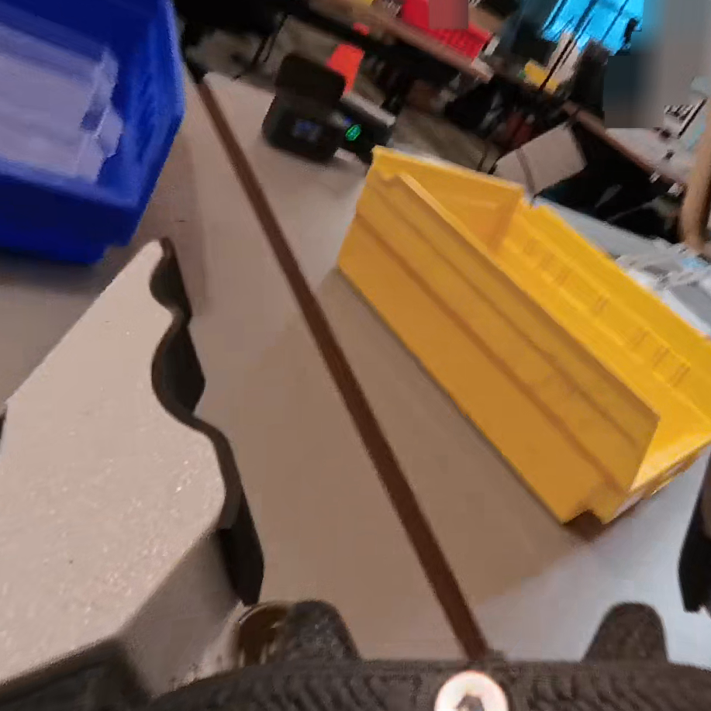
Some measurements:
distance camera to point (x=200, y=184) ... 20.0 inches
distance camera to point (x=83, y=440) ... 3.4 inches
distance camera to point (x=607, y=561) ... 14.5 inches
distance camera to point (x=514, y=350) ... 15.1 inches
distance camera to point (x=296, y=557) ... 11.0 inches
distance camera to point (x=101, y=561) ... 2.9 inches
